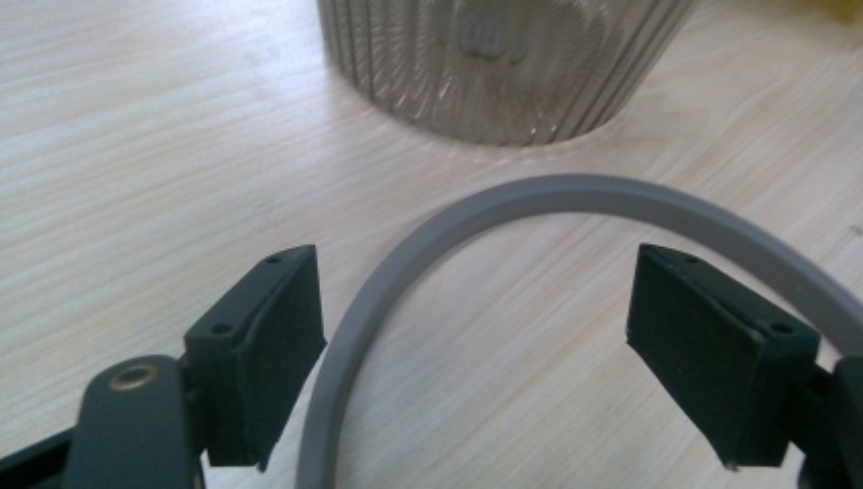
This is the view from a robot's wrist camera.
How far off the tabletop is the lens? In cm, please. around 14.4 centimetres
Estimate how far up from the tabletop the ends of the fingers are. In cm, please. around 4.5 centimetres
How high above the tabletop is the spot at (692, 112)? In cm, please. around 0.0 centimetres
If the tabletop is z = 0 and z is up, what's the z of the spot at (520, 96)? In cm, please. around 3.1 centimetres
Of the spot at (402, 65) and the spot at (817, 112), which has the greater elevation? the spot at (402, 65)
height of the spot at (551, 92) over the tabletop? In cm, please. around 3.3 centimetres
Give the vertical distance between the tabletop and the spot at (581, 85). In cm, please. around 3.6 centimetres
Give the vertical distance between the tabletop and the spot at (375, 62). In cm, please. around 2.6 centimetres
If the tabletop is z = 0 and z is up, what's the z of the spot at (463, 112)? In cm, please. around 2.0 centimetres
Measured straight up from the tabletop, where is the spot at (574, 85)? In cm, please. around 3.6 centimetres
